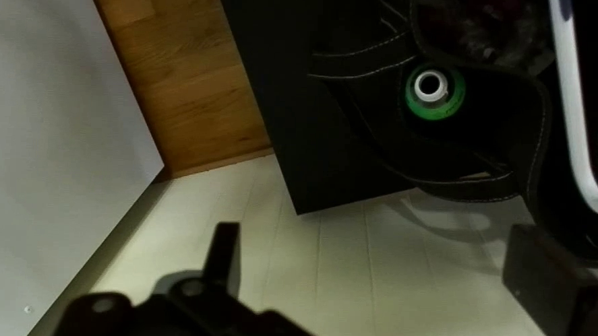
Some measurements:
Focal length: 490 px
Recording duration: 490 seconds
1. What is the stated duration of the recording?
The stated duration of the recording is 490 seconds.
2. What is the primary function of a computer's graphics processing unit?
Its primary function is to perform the calculations needed to render images for display.
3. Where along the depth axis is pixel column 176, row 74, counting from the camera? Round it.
126 centimetres
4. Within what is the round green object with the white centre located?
It is located within a black holder that has pale stitching along its edges.
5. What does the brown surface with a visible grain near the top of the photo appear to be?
It appears to be a wooden surface.
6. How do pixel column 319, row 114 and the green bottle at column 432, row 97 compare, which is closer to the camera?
the green bottle at column 432, row 97
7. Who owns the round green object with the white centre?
The photo does not show who owns that object, so I cannot tell.
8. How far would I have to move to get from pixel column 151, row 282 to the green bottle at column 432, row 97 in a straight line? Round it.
61 centimetres
